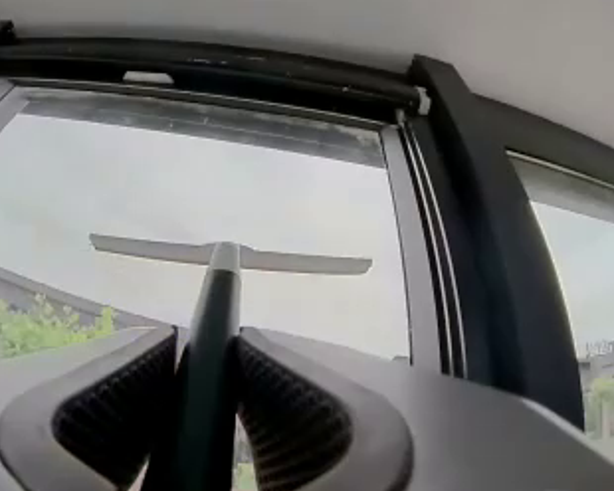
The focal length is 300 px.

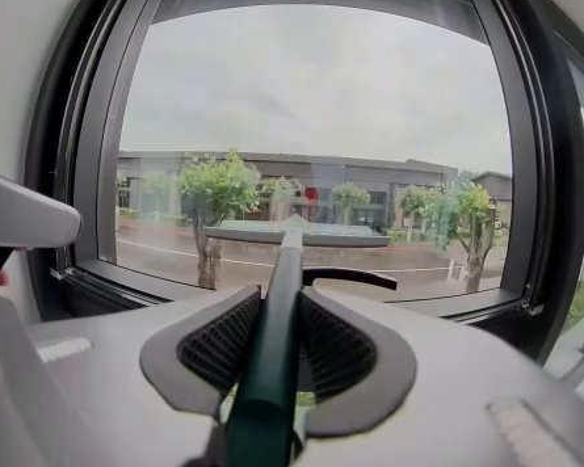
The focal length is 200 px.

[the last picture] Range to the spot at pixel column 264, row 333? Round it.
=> Approx. 3 in
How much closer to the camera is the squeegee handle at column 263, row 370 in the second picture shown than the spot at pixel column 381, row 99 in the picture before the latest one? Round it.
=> 14 in
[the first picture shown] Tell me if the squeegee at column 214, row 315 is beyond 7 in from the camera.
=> No
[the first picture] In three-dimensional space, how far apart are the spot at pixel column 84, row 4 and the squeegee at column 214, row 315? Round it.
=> Approx. 25 in
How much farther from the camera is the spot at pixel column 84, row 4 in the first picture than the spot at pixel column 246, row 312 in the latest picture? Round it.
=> 10 in
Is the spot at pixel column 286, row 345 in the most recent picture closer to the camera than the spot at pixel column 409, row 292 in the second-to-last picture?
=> Yes
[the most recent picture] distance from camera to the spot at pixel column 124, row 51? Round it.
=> Approx. 10 in
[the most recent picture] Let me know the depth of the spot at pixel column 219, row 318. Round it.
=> Approx. 2 in
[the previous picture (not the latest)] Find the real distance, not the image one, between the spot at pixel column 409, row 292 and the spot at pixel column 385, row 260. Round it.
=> Approx. 2 in
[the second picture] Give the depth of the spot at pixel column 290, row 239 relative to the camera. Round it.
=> Approx. 7 in
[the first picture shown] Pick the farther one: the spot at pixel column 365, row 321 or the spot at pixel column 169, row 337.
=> The spot at pixel column 365, row 321
